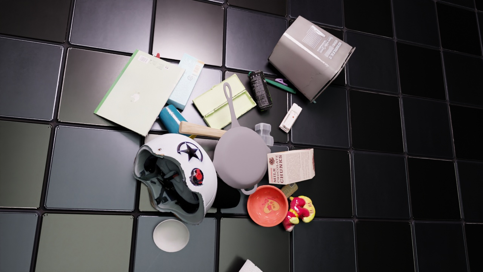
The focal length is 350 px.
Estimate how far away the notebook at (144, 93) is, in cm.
107.0
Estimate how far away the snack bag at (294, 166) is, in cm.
115.0
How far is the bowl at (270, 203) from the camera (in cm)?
111.0
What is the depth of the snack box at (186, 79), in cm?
112.7
